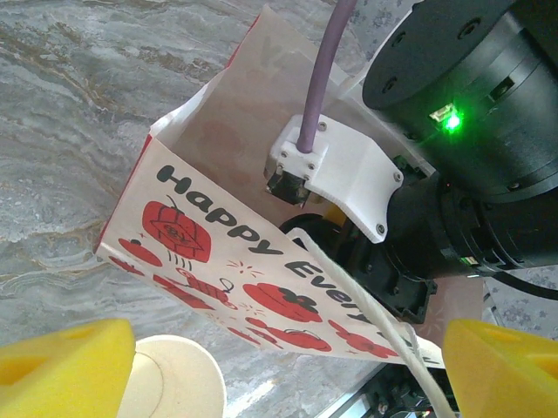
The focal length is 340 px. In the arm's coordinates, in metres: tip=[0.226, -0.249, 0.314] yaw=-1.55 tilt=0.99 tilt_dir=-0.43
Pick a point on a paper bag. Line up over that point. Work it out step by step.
Paper bag: pixel (190, 230)
Going straight down, the gripper lands at: (150, 347)
Gap right in the picture ≈ -0.001 m
Gap up in the picture ≈ 0.061 m
Picture right, in the arm's axes = (cos(yaw), sin(yaw)) = (cos(-1.55), sin(-1.55)) = (0.021, -1.000)
Picture up, in the arm's axes = (-sin(yaw), cos(yaw)) = (1.000, 0.021)
Move = gap right × picture right + gap up × picture up = -0.001 × (0.021, -1.000) + 0.061 × (1.000, 0.021) = (0.061, 0.002) m
Target = tip + move = (0.226, -0.249) + (0.061, 0.002) = (0.287, -0.247) m
Distance to move = √(0.061² + 0.002²) = 0.061 m
Lined up before the move (within 0.02 m)? 0.061 ≥ 0.02, so no
